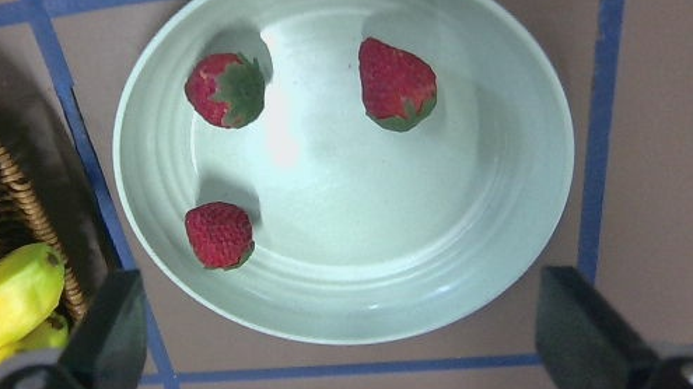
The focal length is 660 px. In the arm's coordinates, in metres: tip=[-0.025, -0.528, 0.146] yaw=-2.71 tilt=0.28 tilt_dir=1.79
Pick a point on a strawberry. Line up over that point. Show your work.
Strawberry: pixel (398, 80)
Spot straight below the gripper: (344, 65)
Offset right in the image ~ 0.020 m
Offset up in the image ~ 0.004 m
Image right, in the arm's axes = (cos(yaw), sin(yaw)) = (cos(-2.71), sin(-2.71)) = (-0.908, -0.418)
Image up, in the arm's axes = (-sin(yaw), cos(yaw)) = (0.418, -0.908)
Move = offset right * image right + offset up * image up = 0.020 * (-0.908, -0.418) + 0.004 * (0.418, -0.908) = (-0.016, -0.012) m
Target = tip + move = (-0.025, -0.528) + (-0.016, -0.012) = (-0.041, -0.540) m
Length of the move = sqrt((-0.016)**2 + (-0.012)**2) = 0.02000 m
Lined up before moving (within 0.02 m)? 0.02000 >= 0.02, so no
